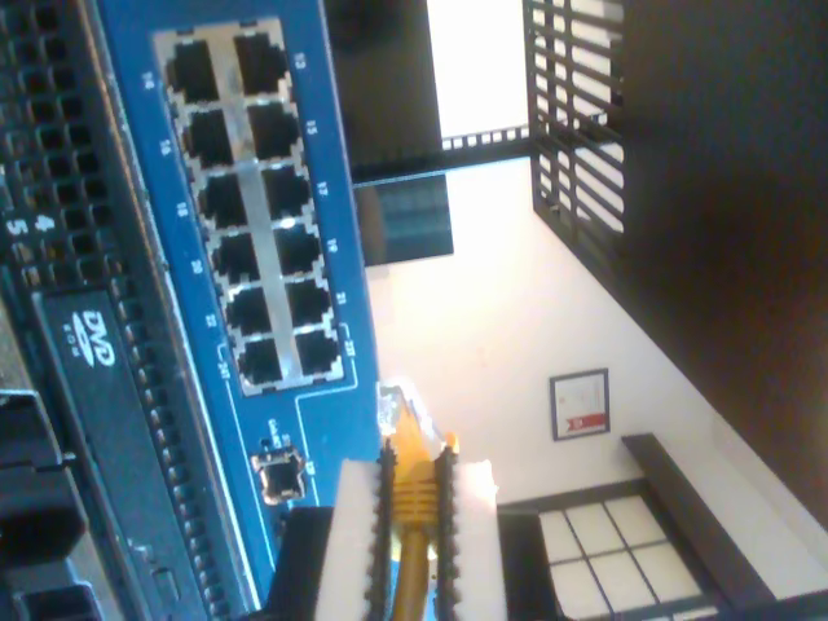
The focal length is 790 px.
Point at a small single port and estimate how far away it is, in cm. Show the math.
Pixel: (278, 476)
Opposite edges: (257, 476), (305, 463)
Span in pixels = sqrt((305 - 257)^2 + (476 - 463)^2) = 50 px
Physical span: about 1.3 cm
Distance from the camera = focal length * physical span / span in pixels = 790 * 1.3 / 50 = 20.5 cm
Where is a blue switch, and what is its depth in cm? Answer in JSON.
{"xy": [322, 388], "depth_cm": 20.2}
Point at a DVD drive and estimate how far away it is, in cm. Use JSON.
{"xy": [97, 337], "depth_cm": 17.4}
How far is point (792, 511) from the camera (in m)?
3.44
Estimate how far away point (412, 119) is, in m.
0.90
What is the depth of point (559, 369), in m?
3.73
